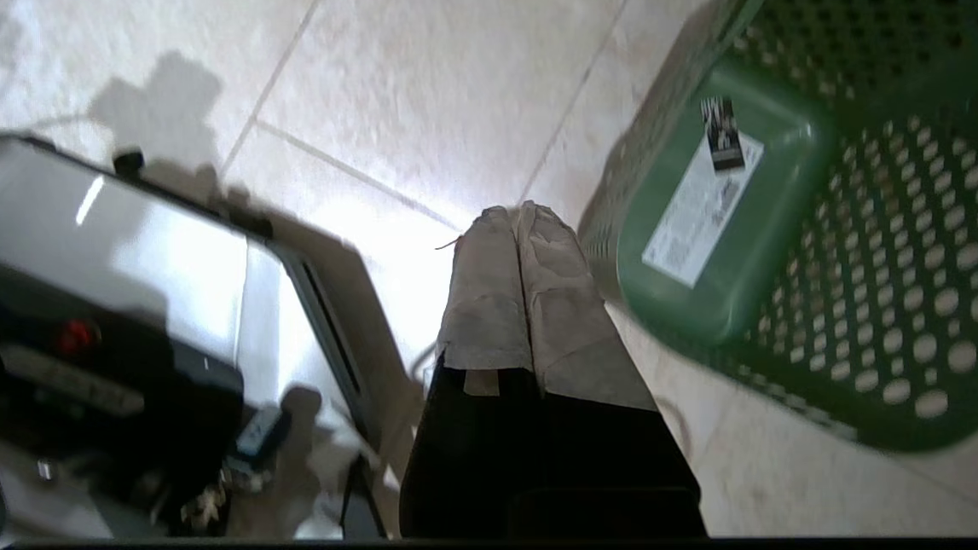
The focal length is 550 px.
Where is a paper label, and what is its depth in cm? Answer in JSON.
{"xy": [708, 194], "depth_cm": 68.9}
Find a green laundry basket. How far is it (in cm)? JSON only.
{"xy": [844, 301], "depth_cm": 53.4}
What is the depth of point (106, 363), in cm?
42.2
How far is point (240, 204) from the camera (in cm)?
68.2
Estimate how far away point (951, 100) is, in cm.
51.0
